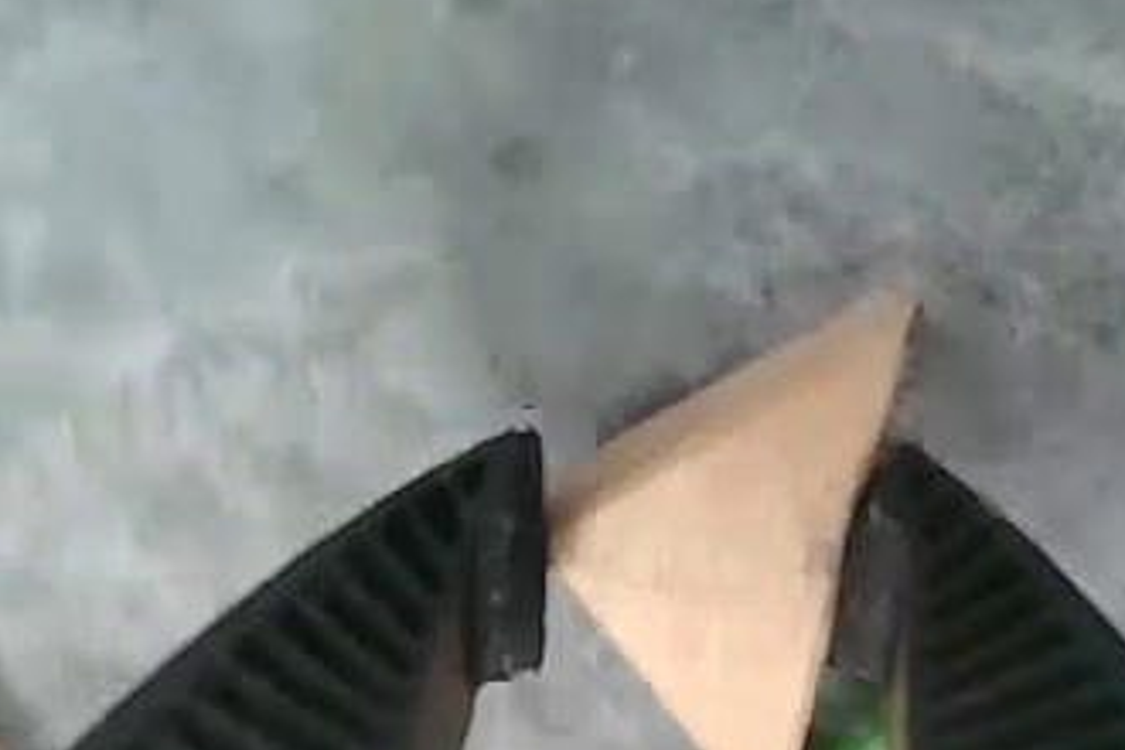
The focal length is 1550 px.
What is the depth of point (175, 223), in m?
0.131
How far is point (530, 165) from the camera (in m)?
0.126
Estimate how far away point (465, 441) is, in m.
0.134
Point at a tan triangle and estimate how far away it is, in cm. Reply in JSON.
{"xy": [700, 533], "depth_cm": 12.0}
